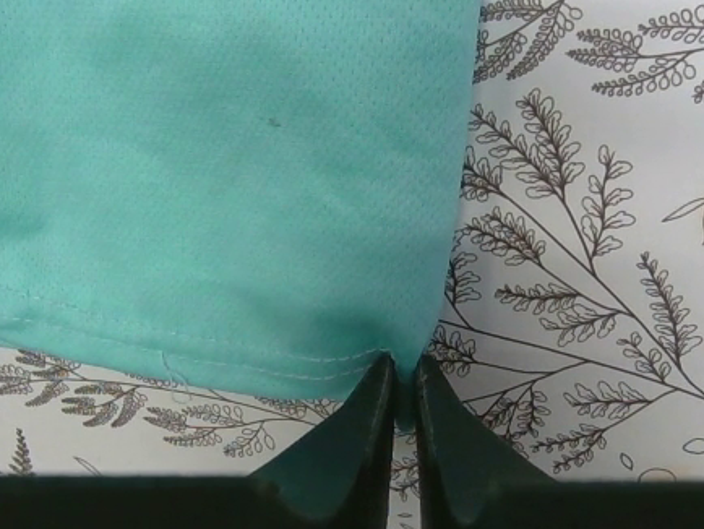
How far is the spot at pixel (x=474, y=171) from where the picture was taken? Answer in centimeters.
13.0

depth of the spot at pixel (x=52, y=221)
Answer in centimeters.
15.7

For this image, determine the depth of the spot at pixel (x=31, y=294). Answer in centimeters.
16.4

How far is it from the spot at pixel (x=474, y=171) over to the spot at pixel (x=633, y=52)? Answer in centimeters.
3.7

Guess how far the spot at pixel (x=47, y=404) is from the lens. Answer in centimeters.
19.0

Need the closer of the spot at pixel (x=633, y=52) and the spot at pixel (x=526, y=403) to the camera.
spot at pixel (x=633, y=52)

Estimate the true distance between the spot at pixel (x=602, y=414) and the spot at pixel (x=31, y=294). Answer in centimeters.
14.1

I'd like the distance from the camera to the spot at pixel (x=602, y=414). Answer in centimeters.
14.1

